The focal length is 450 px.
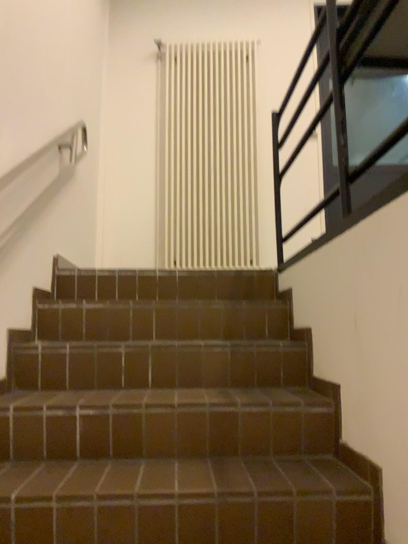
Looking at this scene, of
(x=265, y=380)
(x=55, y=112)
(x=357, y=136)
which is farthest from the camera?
(x=357, y=136)

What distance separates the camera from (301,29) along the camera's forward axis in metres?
3.74

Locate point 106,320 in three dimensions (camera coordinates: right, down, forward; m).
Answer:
(-0.44, 0.25, 2.04)

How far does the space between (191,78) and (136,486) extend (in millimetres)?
3315

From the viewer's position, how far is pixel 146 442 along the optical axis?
1.44 meters

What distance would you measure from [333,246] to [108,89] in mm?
2951

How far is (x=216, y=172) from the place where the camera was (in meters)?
3.58

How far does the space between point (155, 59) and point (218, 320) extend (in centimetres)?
268

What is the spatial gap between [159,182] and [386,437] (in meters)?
2.85

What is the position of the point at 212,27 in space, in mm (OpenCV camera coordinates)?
(79, -2011, 3789)

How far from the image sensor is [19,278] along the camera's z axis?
1829 millimetres

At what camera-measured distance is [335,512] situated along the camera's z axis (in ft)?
3.91

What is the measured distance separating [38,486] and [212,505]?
0.46 m

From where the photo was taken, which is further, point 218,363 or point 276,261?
point 276,261

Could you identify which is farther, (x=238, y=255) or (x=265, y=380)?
(x=238, y=255)

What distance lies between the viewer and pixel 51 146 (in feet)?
7.50

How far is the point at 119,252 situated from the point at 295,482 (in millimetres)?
2620

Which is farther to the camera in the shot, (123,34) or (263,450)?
(123,34)

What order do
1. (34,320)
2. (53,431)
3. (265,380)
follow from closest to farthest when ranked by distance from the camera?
(53,431)
(265,380)
(34,320)

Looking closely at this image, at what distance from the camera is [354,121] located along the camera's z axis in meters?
3.80

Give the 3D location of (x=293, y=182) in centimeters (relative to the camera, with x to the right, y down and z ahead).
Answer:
(68, -63, 338)

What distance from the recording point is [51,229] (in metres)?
2.34

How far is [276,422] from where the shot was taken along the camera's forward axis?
58.0 inches
